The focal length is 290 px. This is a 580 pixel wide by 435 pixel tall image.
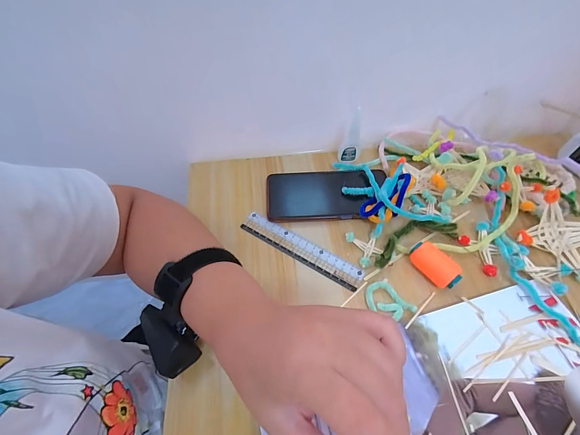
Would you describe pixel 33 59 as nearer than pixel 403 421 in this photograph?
No

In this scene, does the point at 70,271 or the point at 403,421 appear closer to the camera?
the point at 403,421

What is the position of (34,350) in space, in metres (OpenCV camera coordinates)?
(-0.167, 0.087, 0.191)

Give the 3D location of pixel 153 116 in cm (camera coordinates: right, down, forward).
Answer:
(-23.0, -17.0, 49.1)

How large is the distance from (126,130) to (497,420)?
2.078 ft

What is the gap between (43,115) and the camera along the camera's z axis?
1.568ft

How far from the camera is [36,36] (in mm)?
365

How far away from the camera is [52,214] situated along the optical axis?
0.729 feet

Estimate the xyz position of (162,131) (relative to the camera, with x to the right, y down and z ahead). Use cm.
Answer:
(-22.9, -15.5, 52.4)

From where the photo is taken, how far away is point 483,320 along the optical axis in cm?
29.5

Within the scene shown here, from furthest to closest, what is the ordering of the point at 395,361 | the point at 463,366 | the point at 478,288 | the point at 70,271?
the point at 478,288
the point at 463,366
the point at 70,271
the point at 395,361

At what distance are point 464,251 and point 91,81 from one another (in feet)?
1.801

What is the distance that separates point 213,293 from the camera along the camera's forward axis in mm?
231

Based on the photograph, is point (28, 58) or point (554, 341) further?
point (28, 58)

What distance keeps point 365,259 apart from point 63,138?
55.7 cm

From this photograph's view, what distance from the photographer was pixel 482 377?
0.872 feet

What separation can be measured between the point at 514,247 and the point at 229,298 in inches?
12.91

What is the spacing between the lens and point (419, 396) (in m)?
0.257

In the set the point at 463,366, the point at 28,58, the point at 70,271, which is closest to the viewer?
the point at 70,271

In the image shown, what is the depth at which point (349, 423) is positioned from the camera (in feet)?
0.425

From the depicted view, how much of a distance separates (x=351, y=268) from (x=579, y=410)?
0.738ft

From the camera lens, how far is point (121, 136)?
53.1 cm

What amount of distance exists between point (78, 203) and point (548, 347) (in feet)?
1.470
